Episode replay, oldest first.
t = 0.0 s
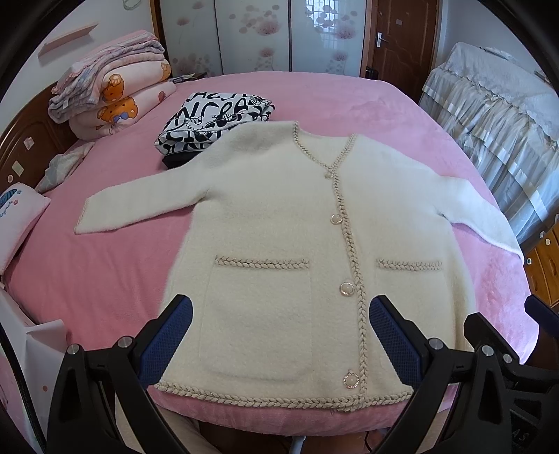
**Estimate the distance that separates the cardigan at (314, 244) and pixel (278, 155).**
27.0 cm.

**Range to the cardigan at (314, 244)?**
34.8 cm.

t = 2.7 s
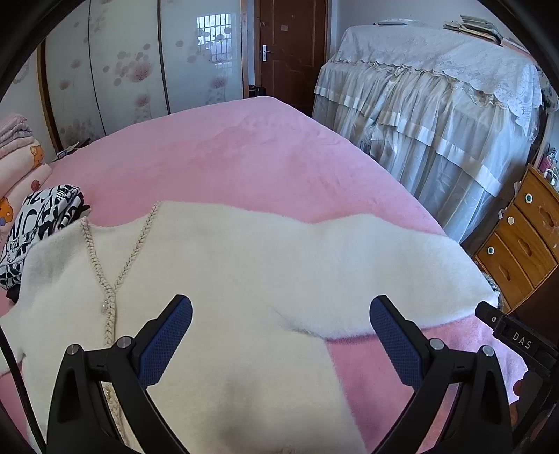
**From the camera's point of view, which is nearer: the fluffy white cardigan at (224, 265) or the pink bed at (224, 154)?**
The fluffy white cardigan.

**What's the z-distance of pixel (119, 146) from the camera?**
71.9 cm.

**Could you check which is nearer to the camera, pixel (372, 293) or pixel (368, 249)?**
Pixel (372, 293).

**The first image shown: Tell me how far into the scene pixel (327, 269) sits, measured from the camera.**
32.0 cm.

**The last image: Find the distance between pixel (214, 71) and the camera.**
139.0 cm.

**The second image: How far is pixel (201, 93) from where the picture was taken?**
150.2 cm.

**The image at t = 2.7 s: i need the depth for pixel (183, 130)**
74.7 cm.

